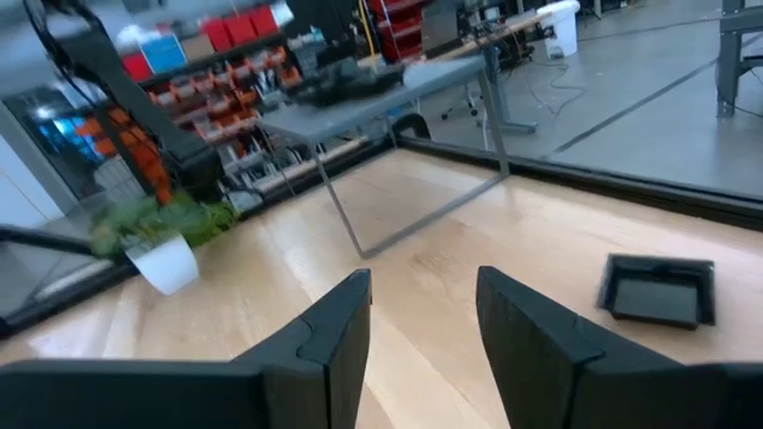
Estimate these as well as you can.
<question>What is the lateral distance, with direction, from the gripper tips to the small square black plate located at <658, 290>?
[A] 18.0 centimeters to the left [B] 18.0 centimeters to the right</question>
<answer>B</answer>
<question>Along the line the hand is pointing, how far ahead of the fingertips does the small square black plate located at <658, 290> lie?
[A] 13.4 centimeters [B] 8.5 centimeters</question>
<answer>A</answer>
